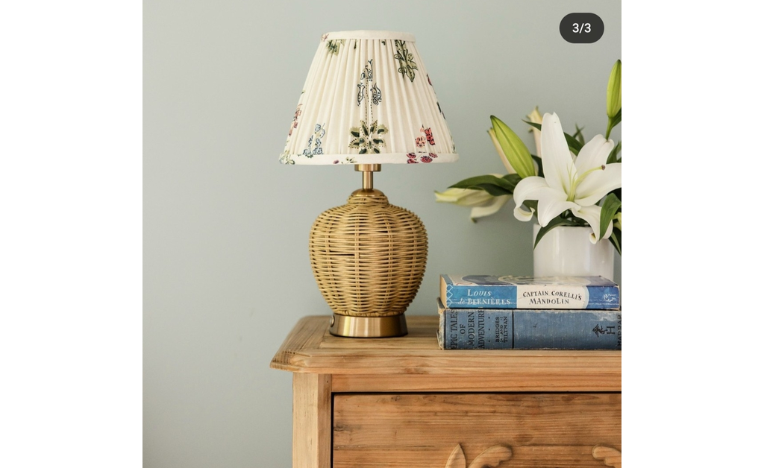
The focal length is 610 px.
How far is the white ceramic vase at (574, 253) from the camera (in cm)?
99.9
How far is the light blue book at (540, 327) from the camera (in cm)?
84.8
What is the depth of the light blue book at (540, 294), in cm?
85.2
